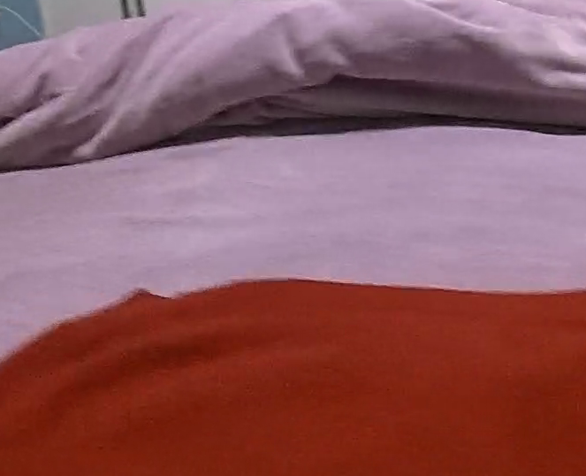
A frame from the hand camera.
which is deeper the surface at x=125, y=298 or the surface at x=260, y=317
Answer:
surface at x=125, y=298
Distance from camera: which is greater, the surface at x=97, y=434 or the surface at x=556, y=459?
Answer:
surface at x=97, y=434
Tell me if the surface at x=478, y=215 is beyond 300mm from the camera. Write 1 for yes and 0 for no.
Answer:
1
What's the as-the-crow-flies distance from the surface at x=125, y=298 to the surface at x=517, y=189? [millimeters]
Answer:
317
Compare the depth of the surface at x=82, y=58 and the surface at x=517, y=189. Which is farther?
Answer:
surface at x=82, y=58
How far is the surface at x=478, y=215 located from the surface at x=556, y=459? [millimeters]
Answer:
290
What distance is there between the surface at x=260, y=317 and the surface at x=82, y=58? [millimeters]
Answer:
741
